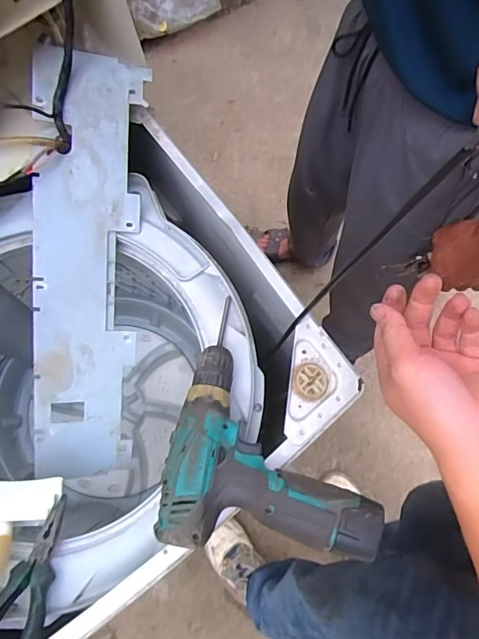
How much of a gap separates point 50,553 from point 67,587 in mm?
35

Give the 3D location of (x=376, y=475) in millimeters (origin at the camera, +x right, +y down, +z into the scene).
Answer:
(376, 427, 1226)

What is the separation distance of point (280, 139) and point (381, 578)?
4.403ft

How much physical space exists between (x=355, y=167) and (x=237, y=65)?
123.9 cm

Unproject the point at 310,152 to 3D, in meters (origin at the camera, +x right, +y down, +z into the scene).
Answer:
(0.120, -0.280, 0.755)

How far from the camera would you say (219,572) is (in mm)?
1052

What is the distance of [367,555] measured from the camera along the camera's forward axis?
376mm

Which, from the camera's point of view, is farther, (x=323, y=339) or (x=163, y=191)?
(x=163, y=191)

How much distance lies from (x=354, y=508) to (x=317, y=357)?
0.16 meters

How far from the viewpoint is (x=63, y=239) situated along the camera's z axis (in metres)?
0.51

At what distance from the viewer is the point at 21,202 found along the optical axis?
1.743 ft

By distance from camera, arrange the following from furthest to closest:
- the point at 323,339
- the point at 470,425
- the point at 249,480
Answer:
1. the point at 323,339
2. the point at 249,480
3. the point at 470,425

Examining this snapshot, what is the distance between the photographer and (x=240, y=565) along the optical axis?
1.03 metres

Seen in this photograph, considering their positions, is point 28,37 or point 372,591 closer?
point 28,37

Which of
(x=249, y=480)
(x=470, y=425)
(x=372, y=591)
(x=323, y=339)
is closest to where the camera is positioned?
(x=470, y=425)

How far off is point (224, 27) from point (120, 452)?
1696mm

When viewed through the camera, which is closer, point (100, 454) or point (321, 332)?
point (321, 332)

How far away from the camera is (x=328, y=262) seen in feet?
4.47

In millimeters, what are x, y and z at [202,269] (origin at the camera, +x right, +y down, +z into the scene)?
(-43, -58, 528)

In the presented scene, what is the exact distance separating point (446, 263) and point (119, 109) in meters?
0.45

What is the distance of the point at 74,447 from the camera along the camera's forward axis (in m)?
0.55

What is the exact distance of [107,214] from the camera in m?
0.52

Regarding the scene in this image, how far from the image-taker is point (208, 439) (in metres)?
0.42
